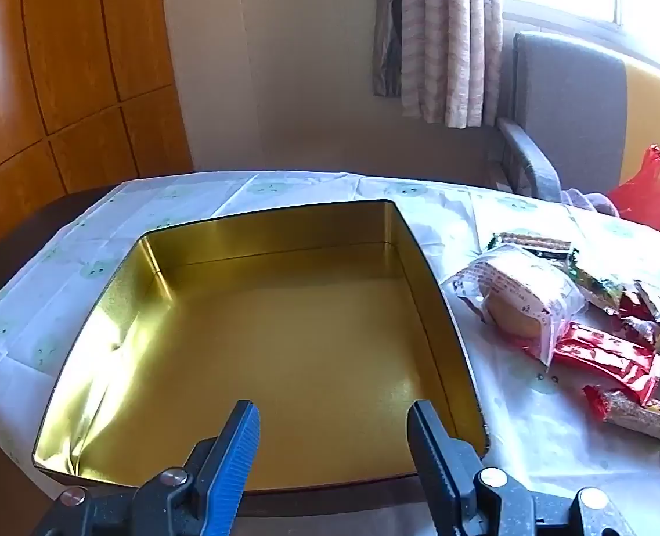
<question>Which is farther from the spot the photo was taken from, pixel (105, 162) or the open gold-lined tin @ (294, 348)?</question>
<answer>pixel (105, 162)</answer>
<question>How far does pixel (289, 60) lie from the point of view of this shot, in meters? A rough figure will do. Digits only.</question>
<answer>1.32</answer>
<question>Distance from the open gold-lined tin @ (294, 348) to pixel (105, 162), in meters? A rough figure will do. Digits only.</question>
<answer>1.36</answer>
<question>Say how far pixel (458, 303) is from pixel (309, 118). Report lengths in meters. A rough figure will do. Digits only.</question>
<answer>1.34</answer>
<question>Is it the case that pixel (309, 118) lies farther from the camera than pixel (458, 303)?</question>
<answer>yes</answer>
